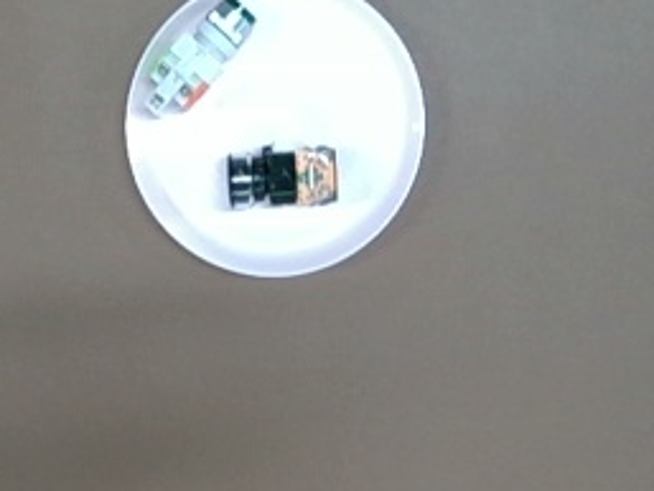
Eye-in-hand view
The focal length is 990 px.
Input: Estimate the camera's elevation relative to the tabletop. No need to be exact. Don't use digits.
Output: twenty-five inches
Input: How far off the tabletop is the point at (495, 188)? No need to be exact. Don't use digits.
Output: zero inches
